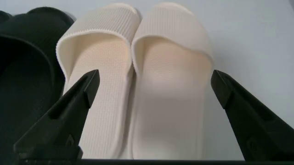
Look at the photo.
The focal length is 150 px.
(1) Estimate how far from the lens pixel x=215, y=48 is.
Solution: About 0.220 m.
